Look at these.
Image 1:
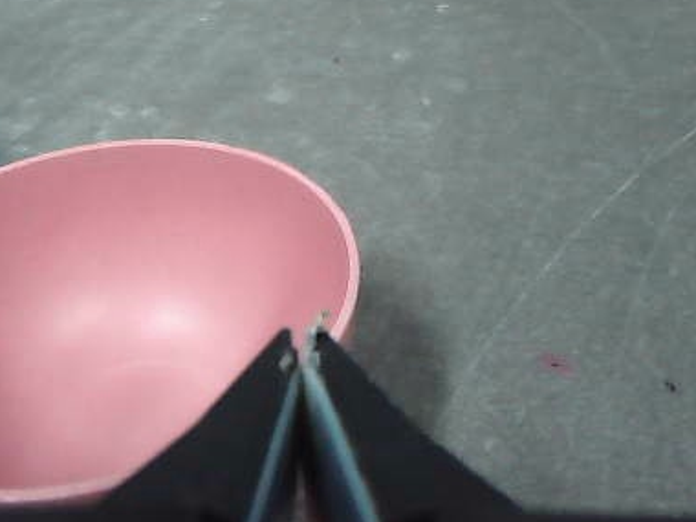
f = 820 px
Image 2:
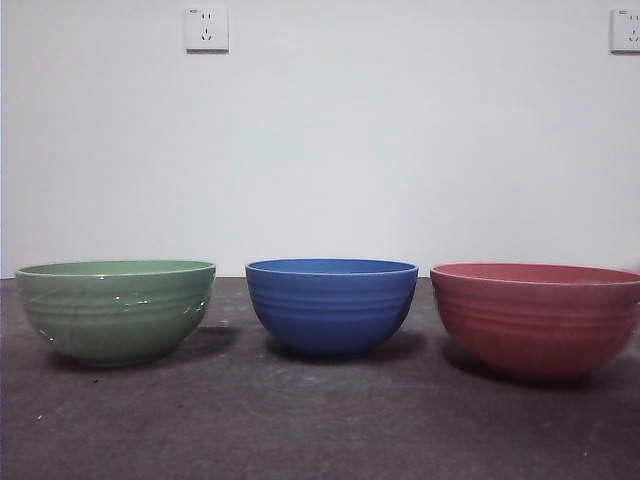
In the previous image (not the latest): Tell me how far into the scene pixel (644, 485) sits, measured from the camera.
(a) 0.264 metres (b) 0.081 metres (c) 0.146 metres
(a) 0.264 metres
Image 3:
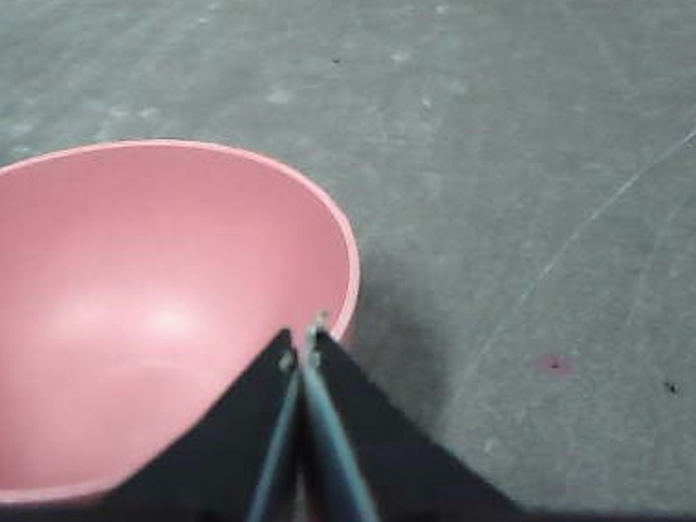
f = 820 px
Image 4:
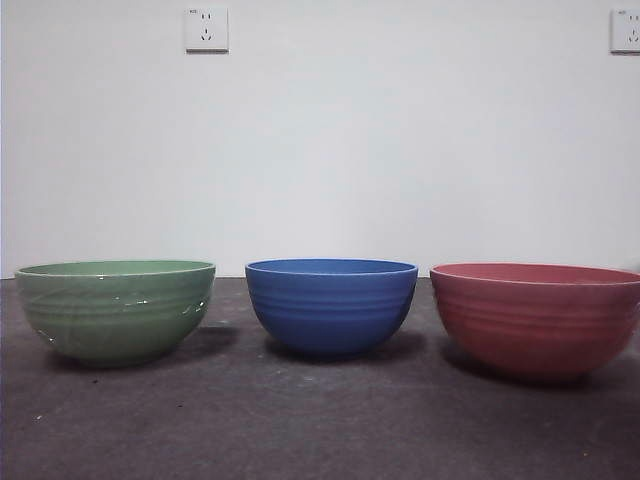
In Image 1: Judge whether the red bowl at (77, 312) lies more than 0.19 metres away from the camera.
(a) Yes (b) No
(a) Yes
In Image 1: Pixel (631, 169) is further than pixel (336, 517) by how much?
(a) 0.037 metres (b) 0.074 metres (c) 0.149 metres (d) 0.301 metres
(d) 0.301 metres
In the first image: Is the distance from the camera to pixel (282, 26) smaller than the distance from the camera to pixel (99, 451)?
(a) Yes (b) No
(b) No
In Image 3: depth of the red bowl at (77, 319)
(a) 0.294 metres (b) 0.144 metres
(a) 0.294 metres
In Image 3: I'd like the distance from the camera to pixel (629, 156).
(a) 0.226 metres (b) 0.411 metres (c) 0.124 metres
(b) 0.411 metres
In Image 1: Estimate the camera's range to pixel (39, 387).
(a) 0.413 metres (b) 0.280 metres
(b) 0.280 metres
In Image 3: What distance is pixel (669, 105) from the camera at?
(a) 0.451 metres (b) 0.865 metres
(a) 0.451 metres
